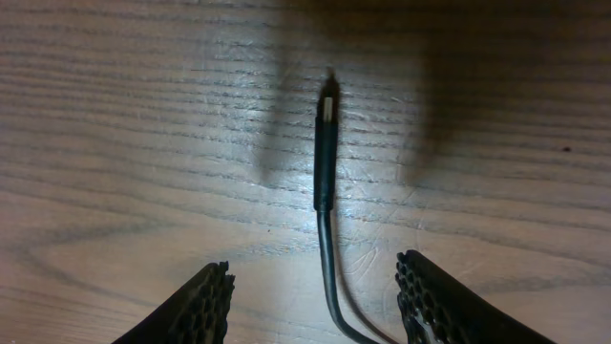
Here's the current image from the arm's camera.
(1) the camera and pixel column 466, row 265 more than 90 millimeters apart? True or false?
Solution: true
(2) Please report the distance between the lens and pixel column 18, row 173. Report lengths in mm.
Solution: about 131 millimeters
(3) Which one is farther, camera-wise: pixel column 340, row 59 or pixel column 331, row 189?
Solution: pixel column 331, row 189
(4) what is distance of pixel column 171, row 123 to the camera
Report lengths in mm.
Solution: about 107 millimeters
